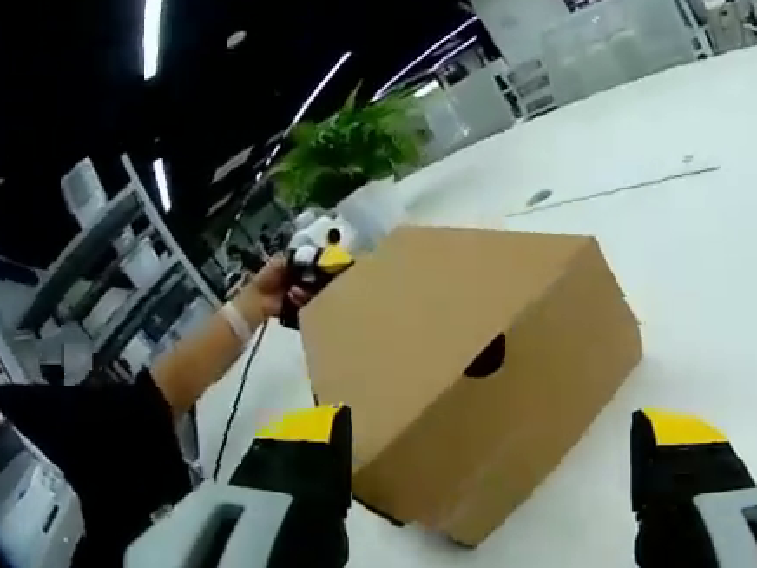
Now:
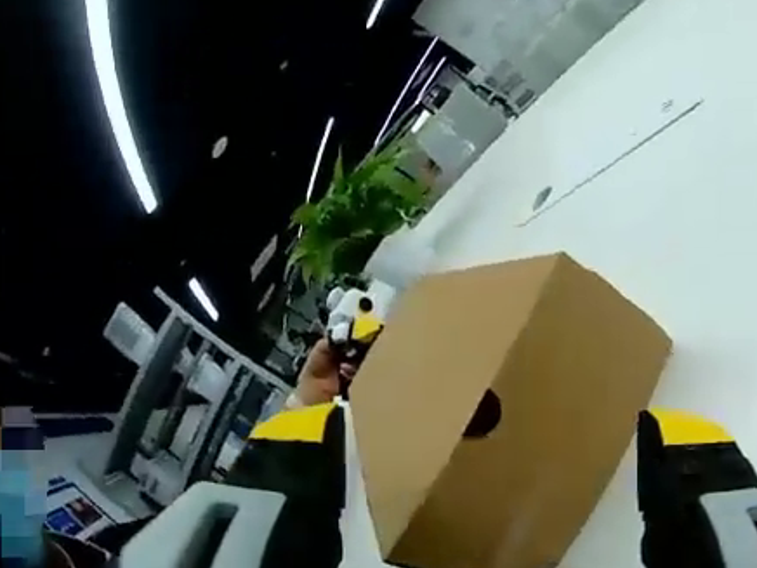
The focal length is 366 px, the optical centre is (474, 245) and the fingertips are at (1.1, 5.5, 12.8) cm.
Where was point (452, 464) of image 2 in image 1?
[443, 399]
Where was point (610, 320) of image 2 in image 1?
[606, 312]
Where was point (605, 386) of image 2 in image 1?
[585, 369]
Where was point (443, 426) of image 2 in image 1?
[438, 360]
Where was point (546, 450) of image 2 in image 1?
[523, 412]
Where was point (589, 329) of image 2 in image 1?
[592, 311]
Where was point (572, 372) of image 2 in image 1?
[567, 345]
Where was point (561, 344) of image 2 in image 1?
[567, 317]
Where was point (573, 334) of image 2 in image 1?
[580, 310]
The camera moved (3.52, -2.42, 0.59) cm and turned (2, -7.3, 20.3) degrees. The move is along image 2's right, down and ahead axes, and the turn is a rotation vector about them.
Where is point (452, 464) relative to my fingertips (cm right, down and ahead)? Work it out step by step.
Same point in image 1: (443, 399)
Lens distortion: significant, but it mostly cancels in the depth
With the camera's turn undone = (443, 399) rotated by (-2, 7.3, -20.3) degrees = (548, 408)
Parallax in x = 548 - 452 = 96 px
Pixels from centre = 548 - 474 = 74 px
Depth = (focal length * move right - pixels from centre * move ahead) / parallax = (366 * 3.52 - 74 * 0.59) / 96 = (1288.32 - 43.66) / 96 = 1244.66 / 96 = 13.0 cm
Right of the camera ~ -0.9 cm
Down from the camera ~ 8.9 cm
From the fingertips = (right, down, depth) - fingertips = (-0.9, 8.9, 13.0) - (1.1, 5.5, 12.8) = (-2.0, 3.4, 0.2) cm
Between the fingers? no
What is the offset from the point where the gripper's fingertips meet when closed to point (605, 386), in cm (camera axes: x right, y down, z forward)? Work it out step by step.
Same point in image 1: (585, 369)
Lens distortion: significant, but it mostly cancels in the depth
With the camera's turn undone = (585, 369) rotated by (-2, 7.3, -20.3) degrees = (681, 332)
Parallax in x = 681 - 605 = 76 px
Pixels from centre = 681 - 474 = 207 px
Depth = (focal length * move right - pixels from centre * move ahead) / parallax = (366 * 3.52 - 207 * 0.59) / 76 = (1288.32 - 122.13) / 76 = 1166.19 / 76 = 15.3 cm
Right of the camera ~ 6.1 cm
Down from the camera ~ 6.6 cm
From the fingertips = (right, down, depth) - fingertips = (6.1, 6.6, 15.3) - (1.1, 5.5, 12.8) = (5.0, 1.1, 2.5) cm
Between the fingers? no
